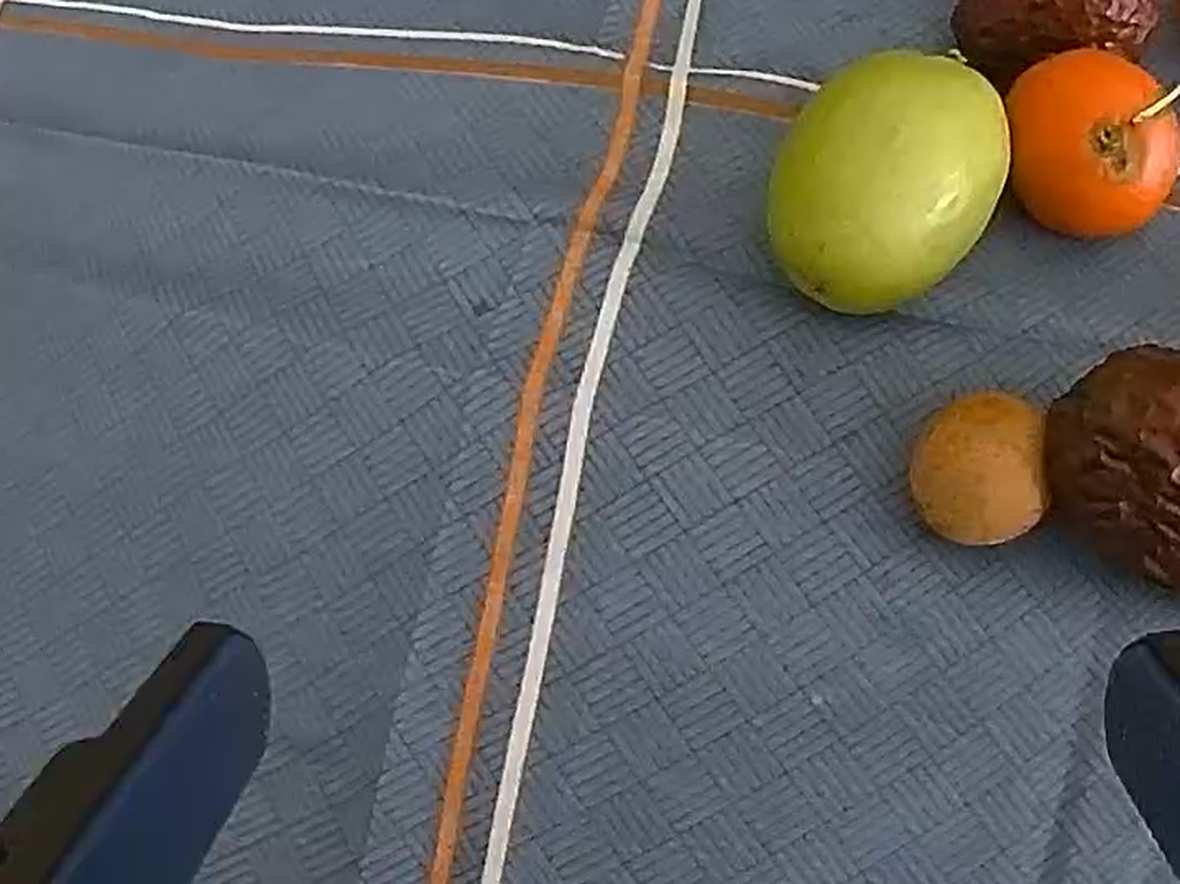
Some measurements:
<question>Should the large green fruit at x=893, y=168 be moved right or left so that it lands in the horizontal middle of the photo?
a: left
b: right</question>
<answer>a</answer>
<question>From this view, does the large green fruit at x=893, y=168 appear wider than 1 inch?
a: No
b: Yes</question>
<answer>b</answer>
